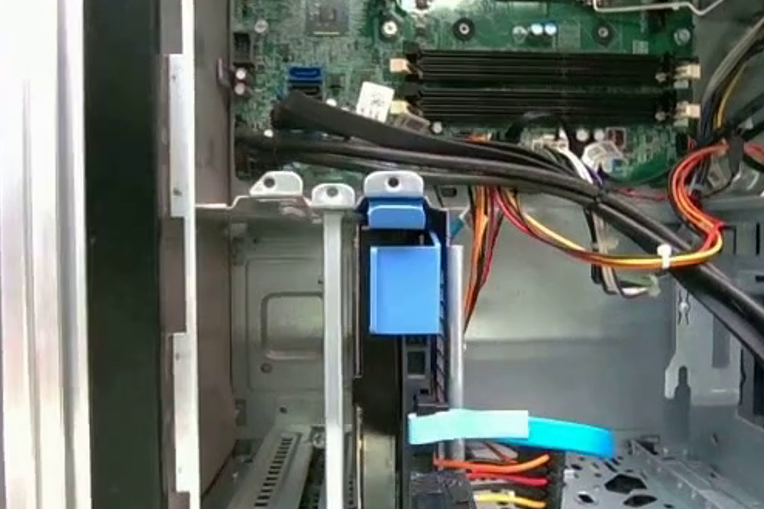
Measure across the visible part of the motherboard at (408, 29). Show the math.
Actual span ≈ 24.3 cm
Edges: (232, 28), (692, 31)
Apparent span = √((692 - 232)² + (31 - 28)²) = 460 px
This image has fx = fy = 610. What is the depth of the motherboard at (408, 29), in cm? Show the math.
Distance from the camera = focal length · actual span / apparent span = 610 · 24.3 / 460 = 32.2 cm
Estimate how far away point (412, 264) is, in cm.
18.1
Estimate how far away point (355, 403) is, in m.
0.185
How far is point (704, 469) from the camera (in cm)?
31.5
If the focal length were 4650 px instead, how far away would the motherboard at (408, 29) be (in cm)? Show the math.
Distance from the camera = focal length · actual span / apparent span = 4650 · 24.3 / 460 = 245.6 cm
